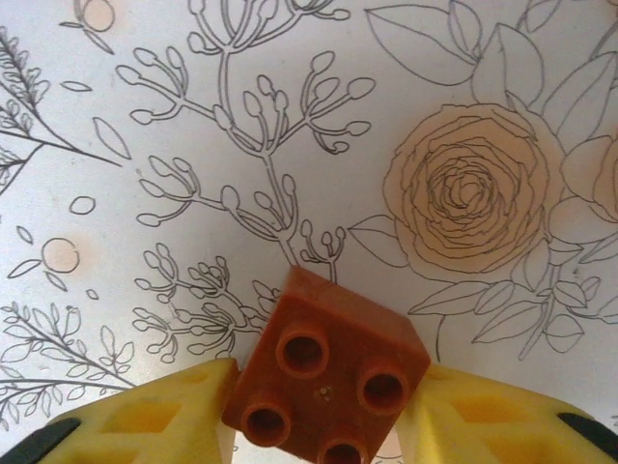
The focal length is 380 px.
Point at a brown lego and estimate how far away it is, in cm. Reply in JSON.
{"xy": [338, 362], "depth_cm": 7.2}
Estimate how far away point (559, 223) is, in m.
0.085
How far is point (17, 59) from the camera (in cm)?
8.1
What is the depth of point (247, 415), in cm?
7.2
